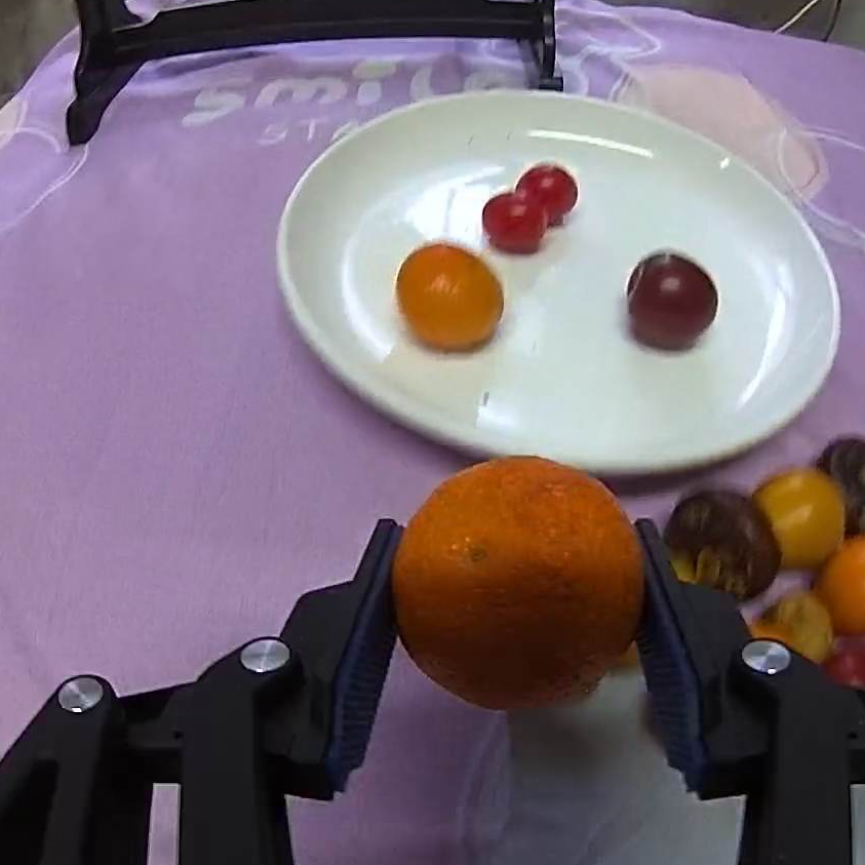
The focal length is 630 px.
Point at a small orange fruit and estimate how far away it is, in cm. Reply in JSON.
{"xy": [449, 297], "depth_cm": 23.4}
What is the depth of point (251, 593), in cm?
19.2
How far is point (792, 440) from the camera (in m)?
0.25
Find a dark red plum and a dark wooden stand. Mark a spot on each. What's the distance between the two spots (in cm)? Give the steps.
Dark red plum: pixel (672, 300), depth ≈ 24.7 cm
Dark wooden stand: pixel (316, 5), depth ≈ 38.4 cm
Gap in the image plane ≈ 31.7 cm
Depth gap = 38.4 - 24.7 = 13.7 cm
Distance = sqrt(gap in the image plane^2 + depth gap^2) = sqrt(31.7^2 + 13.7^2) = 34.5 cm
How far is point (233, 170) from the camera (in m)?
0.32
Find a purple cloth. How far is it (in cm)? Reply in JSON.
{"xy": [91, 425], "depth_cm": 22.0}
